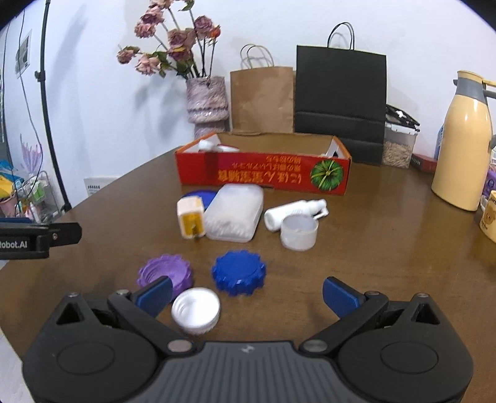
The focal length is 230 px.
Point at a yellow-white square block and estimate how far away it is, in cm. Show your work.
Location: (191, 218)
Opposite edges: (177, 219), (203, 215)
Apparent size = sqrt((203 - 177)**2 + (219 - 215)**2) = 26 px
Physical size ~ 3.3 cm
Depth = focal length * physical size / apparent size = 230 * 3.3 / 26 = 29.2 cm
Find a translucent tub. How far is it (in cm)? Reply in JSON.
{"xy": [233, 215], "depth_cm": 28.3}
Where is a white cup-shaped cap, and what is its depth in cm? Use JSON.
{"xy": [299, 232], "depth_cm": 26.4}
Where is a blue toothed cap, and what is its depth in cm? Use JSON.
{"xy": [238, 272], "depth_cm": 22.1}
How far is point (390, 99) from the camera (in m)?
0.56
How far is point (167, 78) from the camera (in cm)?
72.5
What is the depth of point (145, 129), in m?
0.86
